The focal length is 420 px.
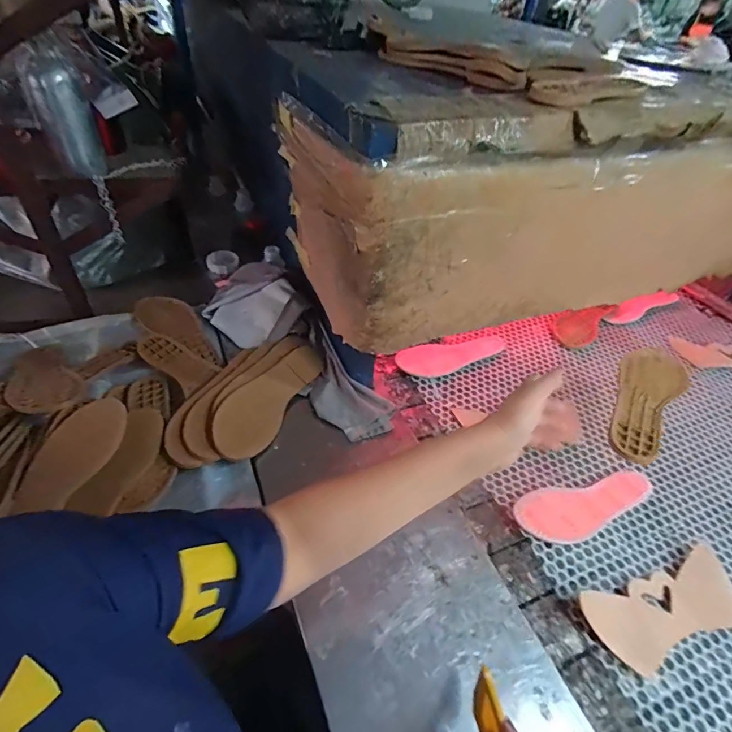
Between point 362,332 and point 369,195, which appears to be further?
point 362,332

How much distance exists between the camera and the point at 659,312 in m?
0.961

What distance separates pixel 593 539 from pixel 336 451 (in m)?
0.363

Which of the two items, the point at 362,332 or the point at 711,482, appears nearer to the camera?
the point at 362,332

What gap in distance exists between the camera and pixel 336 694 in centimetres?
40.6

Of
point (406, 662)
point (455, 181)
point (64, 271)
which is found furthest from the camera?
point (64, 271)

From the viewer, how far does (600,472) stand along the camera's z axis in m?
0.657

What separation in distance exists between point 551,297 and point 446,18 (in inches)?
42.38

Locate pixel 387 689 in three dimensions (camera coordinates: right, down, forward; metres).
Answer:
(0.021, 0.318, 0.414)

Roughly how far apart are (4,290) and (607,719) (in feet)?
4.504

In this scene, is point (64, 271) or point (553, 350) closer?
point (553, 350)

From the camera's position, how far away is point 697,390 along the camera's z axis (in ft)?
2.578

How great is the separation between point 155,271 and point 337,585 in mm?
953

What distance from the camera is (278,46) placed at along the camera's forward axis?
772 mm

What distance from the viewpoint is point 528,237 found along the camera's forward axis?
0.603 metres

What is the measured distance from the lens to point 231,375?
655 mm

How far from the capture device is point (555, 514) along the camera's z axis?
0.583m

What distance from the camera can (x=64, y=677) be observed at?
0.628 ft

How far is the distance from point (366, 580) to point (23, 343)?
0.676 metres

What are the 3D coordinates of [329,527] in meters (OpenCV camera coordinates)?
(-0.034, 0.150, 0.392)

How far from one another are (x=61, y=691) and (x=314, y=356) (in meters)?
0.555

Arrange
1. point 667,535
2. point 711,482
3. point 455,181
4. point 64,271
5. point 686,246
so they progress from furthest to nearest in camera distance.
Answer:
point 64,271, point 686,246, point 711,482, point 667,535, point 455,181

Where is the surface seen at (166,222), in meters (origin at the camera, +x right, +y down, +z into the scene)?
(-0.479, -0.344, 1.016)
